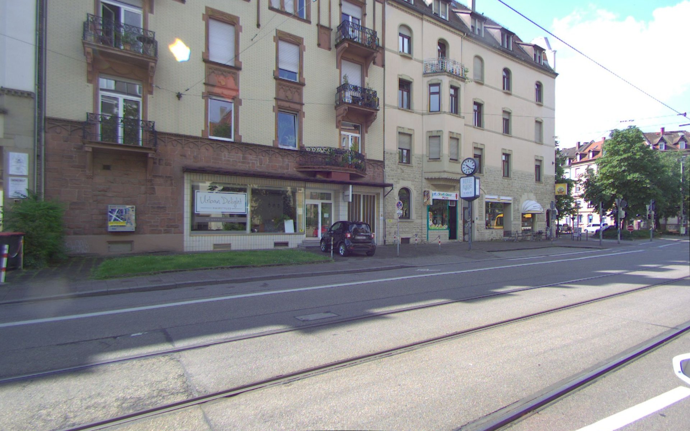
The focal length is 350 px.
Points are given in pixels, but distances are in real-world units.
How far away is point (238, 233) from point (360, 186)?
7745 millimetres

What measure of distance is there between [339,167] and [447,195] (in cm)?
976

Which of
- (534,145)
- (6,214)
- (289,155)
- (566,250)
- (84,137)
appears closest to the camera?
(6,214)

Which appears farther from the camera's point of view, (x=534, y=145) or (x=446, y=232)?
(x=534, y=145)

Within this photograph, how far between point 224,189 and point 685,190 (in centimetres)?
5853

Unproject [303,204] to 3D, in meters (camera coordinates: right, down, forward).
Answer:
(-2.46, -0.74, 19.53)

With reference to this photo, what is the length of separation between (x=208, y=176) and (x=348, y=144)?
27.3 ft

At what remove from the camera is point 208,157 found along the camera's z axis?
16449mm

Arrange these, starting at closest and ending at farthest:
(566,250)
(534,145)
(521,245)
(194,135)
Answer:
(194,135), (566,250), (521,245), (534,145)

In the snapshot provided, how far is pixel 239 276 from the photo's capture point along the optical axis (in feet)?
32.7

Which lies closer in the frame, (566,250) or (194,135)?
(194,135)

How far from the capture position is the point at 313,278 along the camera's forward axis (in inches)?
380

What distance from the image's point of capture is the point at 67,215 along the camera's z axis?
13.6 metres

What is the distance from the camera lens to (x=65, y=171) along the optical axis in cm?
1354

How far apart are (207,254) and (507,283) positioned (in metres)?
10.1

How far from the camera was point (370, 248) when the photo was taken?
16364mm

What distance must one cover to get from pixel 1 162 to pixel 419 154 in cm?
2073

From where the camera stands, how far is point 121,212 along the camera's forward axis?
14213 millimetres

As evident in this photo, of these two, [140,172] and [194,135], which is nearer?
[140,172]

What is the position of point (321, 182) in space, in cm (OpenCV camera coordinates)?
(-147, -192, 1974)

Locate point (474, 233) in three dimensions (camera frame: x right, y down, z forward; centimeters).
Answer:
(984, 117, 2734)

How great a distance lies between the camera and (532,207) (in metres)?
30.3

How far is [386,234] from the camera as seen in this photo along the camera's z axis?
2232cm
